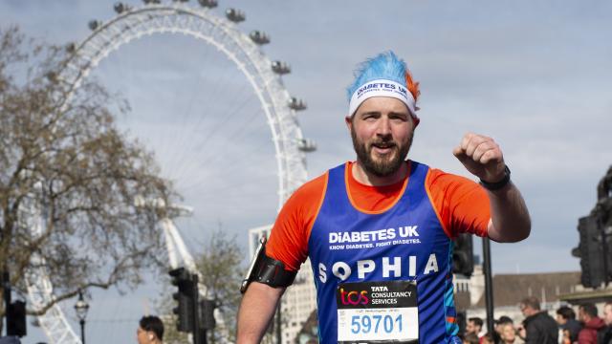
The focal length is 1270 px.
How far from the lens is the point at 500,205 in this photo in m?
4.08

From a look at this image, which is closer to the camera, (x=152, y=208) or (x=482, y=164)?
(x=482, y=164)

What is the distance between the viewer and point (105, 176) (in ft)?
107

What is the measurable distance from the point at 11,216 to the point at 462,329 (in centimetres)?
1593

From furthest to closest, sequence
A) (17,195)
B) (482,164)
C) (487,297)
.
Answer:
(17,195) → (487,297) → (482,164)

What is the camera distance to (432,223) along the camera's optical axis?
450cm

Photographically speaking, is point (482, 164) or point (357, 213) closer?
point (482, 164)

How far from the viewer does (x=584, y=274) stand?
51.3ft

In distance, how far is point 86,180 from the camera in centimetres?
3234

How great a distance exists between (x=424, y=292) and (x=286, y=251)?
22.3 inches

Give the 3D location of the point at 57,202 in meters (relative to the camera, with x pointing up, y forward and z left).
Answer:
(-0.77, 32.47, 6.33)

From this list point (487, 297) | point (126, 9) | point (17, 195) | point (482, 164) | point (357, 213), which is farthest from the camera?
point (126, 9)

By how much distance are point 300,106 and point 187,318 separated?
39210 mm

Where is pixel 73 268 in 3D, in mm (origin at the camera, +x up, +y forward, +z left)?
(-2448, 32438, 5931)

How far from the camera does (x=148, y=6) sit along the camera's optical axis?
5388 cm

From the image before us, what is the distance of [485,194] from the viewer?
14.3 ft

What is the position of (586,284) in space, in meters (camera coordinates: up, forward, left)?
(-1.38, 15.62, -3.44)

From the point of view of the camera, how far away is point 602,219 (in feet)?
52.7

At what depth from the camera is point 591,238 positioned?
15461 millimetres

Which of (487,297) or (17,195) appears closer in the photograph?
(487,297)

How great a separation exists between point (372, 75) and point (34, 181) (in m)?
28.1

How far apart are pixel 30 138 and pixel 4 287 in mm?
5789

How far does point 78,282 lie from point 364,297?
28.7m
